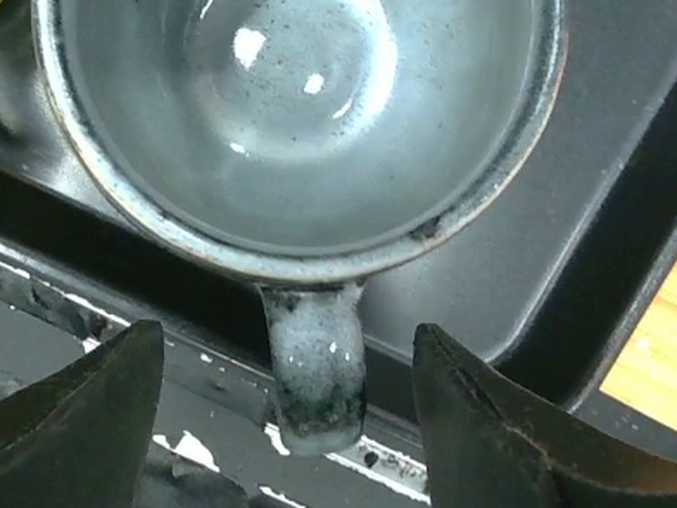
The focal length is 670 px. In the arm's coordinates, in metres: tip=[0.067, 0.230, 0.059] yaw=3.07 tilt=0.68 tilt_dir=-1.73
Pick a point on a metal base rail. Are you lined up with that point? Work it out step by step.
Metal base rail: at (201, 500)
Spot straight below the gripper: (285, 342)
Gap right in the image ≈ -0.024 m
Gap up in the image ≈ -0.066 m
Image right, in the arm's axes = (cos(yaw), sin(yaw)) = (cos(3.07), sin(3.07)) = (-0.997, 0.072)
Image up, in the arm's axes = (-sin(yaw), cos(yaw)) = (-0.072, -0.997)
Move = gap right × image right + gap up × image up = -0.024 × (-0.997, 0.072) + (-0.066) × (-0.072, -0.997) = (0.029, 0.064) m
New position = tip + move = (0.067, 0.230) + (0.029, 0.064) = (0.096, 0.294) m
Distance to move = √(0.029² + 0.064²) = 0.070 m
Lined up (within 0.02 m)? 0.070 ≥ 0.02, so no
